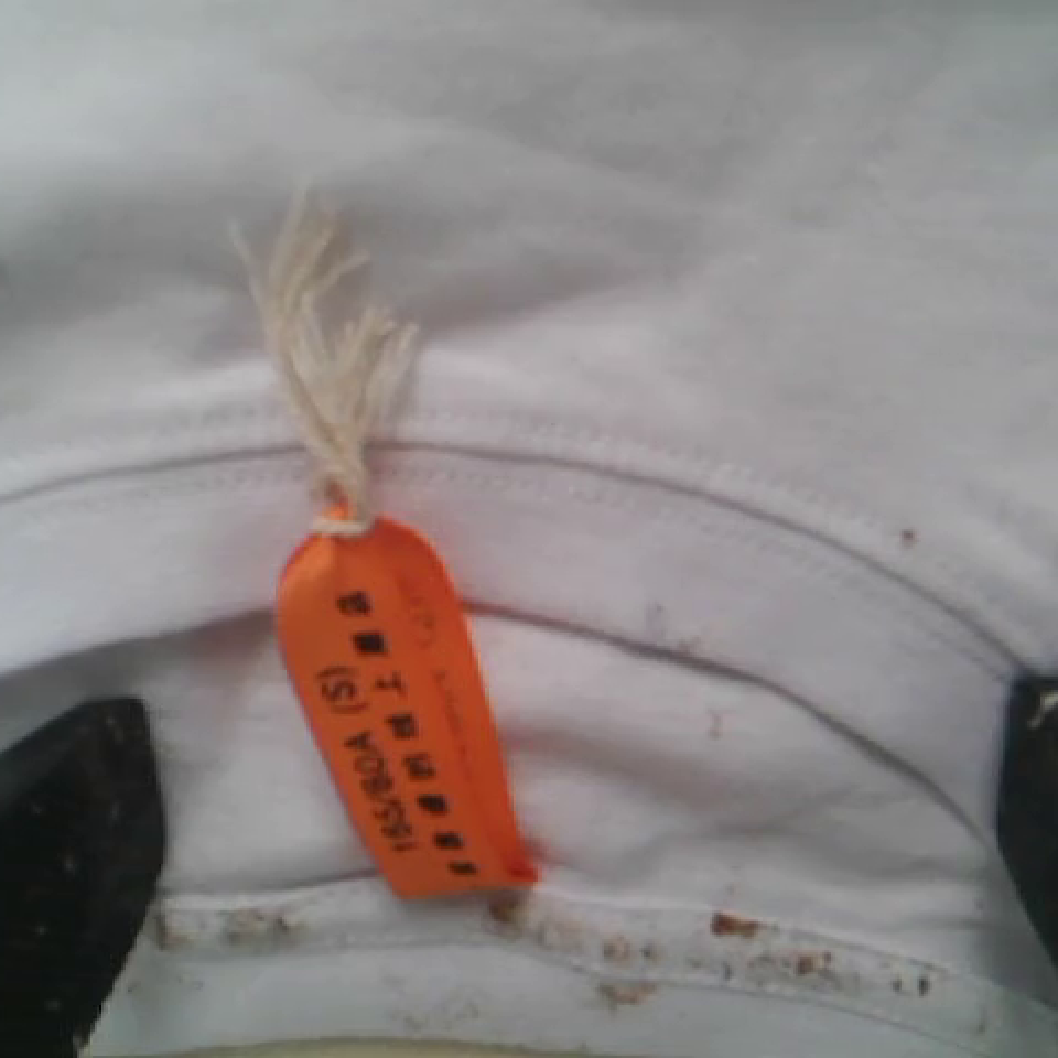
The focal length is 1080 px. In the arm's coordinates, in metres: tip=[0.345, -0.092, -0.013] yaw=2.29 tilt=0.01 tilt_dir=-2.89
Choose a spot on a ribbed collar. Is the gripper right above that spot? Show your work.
Ribbed collar: pixel (746, 554)
Spot straight below the gripper: (580, 759)
Error right in the image ≈ 0.018 m
Error up in the image ≈ 0.025 m
Image right, in the arm's axes = (cos(yaw), sin(yaw)) = (cos(2.29), sin(2.29)) = (-0.659, 0.752)
Image up, in the arm's axes = (-sin(yaw), cos(yaw)) = (-0.752, -0.659)
Move = error right * image right + error up * image up = 0.018 * (-0.659, 0.752) + 0.025 * (-0.752, -0.659) = (-0.031, -0.003) m
Target = tip + move = (0.345, -0.092) + (-0.031, -0.003) = (0.314, -0.095) m
Distance to move = sqrt((-0.031)^2 + (-0.003)^2) = 0.031 m
Lined up (within 0.02 m)? 0.031 >= 0.02, so no
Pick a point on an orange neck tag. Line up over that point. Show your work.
Orange neck tag: pixel (404, 706)
Spot straight below the gripper: (580, 759)
Error right in the image ≈ -0.019 m
Error up in the image ≈ 0.012 m
Image right, in the arm's axes = (cos(yaw), sin(yaw)) = (cos(2.29), sin(2.29)) = (-0.659, 0.752)
Image up, in the arm's axes = (-sin(yaw), cos(yaw)) = (-0.752, -0.659)
Move = error right * image right + error up * image up = -0.019 * (-0.659, 0.752) + 0.012 * (-0.752, -0.659) = (0.003, -0.022) m
Target = tip + move = (0.345, -0.092) + (0.003, -0.022) = (0.348, -0.114) m
Distance to move = sqrt(0.003^2 + (-0.022)^2) = 0.022 m
Lined up before the move (within 0.02 m)? 0.022 >= 0.02, so no
